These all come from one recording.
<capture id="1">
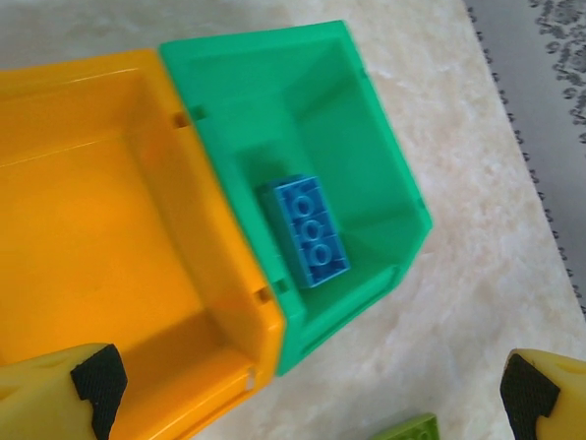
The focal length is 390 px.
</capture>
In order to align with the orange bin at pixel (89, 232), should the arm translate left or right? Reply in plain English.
It's left for the orange bin at pixel (89, 232).
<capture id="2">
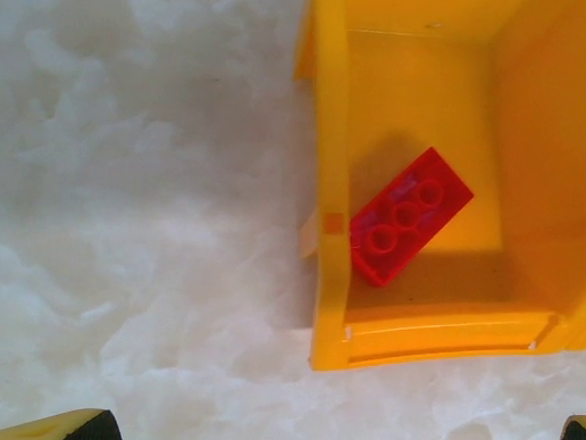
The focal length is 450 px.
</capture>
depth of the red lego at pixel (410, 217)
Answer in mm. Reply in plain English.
The depth is 211 millimeters.
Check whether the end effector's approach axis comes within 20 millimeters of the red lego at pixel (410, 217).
no
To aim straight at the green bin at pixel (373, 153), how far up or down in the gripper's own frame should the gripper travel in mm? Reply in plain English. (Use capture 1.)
Target offset 3 millimeters up.
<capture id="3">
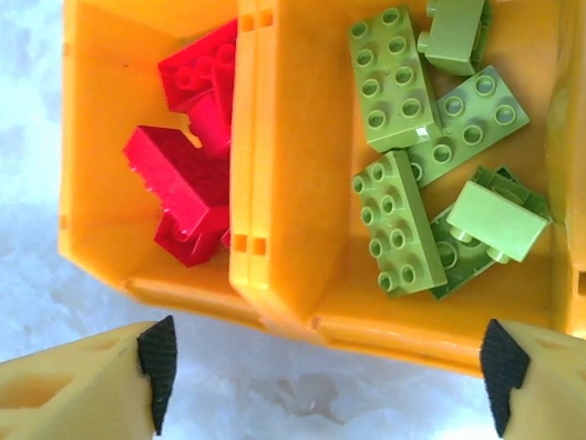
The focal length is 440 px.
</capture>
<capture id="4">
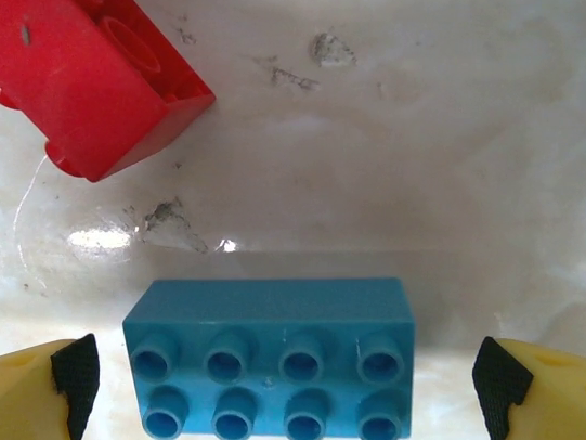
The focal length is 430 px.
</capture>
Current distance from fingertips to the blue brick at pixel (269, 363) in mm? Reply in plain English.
4 millimeters, roughly.
